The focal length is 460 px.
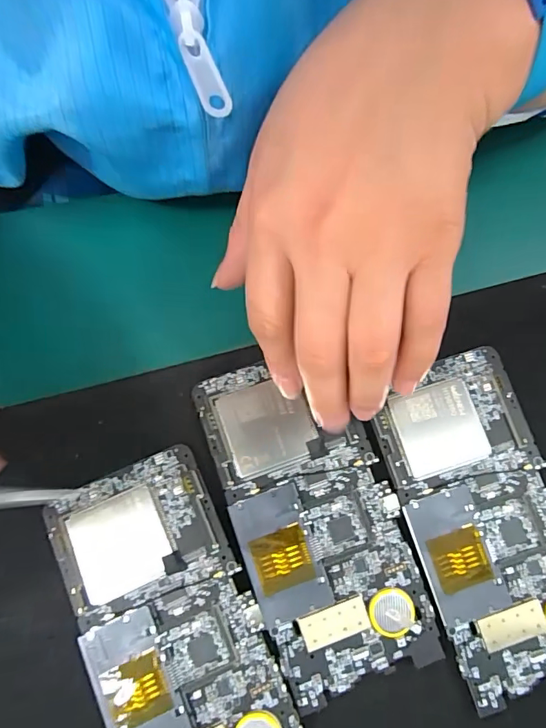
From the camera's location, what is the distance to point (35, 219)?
27.0cm

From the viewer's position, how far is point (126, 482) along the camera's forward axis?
0.221 meters

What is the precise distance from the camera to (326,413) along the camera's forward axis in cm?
19.7

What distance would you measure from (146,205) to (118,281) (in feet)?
0.140

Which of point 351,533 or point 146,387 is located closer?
point 351,533

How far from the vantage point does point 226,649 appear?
191 millimetres

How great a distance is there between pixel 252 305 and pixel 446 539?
136 mm

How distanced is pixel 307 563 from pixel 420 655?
0.213 ft

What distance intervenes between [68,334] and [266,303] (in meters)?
0.142

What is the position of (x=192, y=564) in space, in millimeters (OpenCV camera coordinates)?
(-36, 93, 206)

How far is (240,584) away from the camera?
0.660ft

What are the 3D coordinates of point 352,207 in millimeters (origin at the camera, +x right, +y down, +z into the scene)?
(26, -48, 148)

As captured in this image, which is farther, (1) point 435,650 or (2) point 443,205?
(1) point 435,650

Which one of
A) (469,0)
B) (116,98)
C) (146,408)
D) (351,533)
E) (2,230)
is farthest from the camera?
(2,230)

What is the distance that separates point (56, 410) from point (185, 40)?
0.547 ft

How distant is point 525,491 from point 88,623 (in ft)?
0.685

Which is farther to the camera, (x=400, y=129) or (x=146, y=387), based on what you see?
(x=146, y=387)

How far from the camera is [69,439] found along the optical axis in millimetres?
232

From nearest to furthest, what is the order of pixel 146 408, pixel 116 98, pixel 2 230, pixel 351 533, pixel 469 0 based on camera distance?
1. pixel 469 0
2. pixel 116 98
3. pixel 351 533
4. pixel 146 408
5. pixel 2 230

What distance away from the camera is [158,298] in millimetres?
263

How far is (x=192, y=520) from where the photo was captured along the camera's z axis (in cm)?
21.2

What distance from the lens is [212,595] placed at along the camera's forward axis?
200 millimetres

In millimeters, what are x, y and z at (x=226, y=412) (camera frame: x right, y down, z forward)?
(-22, 25, 223)
